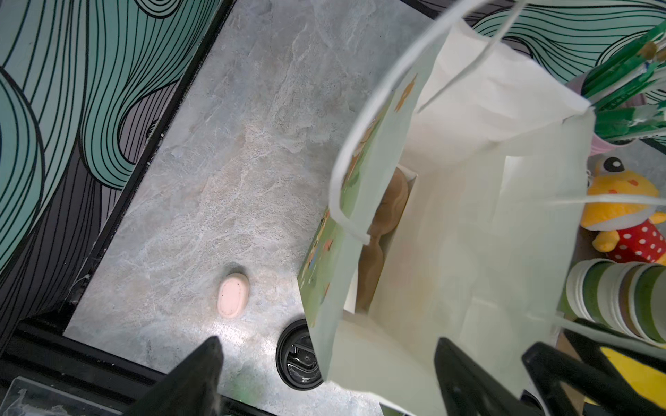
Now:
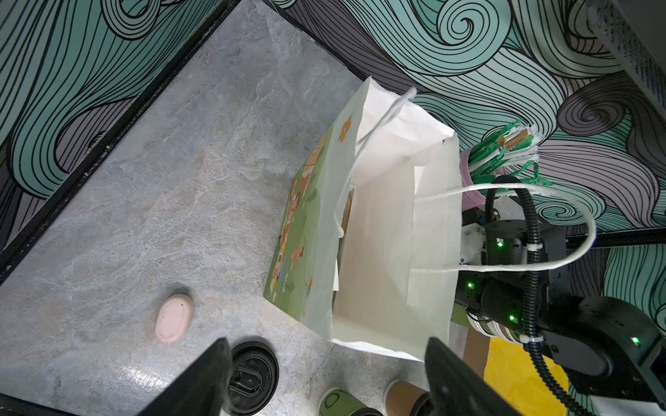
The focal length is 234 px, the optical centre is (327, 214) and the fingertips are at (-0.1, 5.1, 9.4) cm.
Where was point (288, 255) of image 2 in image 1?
[321, 243]
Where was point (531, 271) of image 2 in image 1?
out of view
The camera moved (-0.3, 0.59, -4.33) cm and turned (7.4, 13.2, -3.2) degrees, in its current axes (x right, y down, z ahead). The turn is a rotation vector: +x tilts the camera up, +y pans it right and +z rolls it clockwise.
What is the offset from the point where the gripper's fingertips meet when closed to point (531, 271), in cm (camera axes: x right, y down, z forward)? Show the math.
Match in image 1: out of view, so can't triangulate
Depth ≈ 23.4 cm
Right of the camera ≈ 20.5 cm
Down from the camera ≈ 5.3 cm
From the fingertips = (right, down, depth) − fingertips = (20.5, 5.3, 23.4) − (-0.1, 5.1, 9.4) = (20.6, 0.2, 14.0) cm
If I closed now, would that point be between the fingertips? no
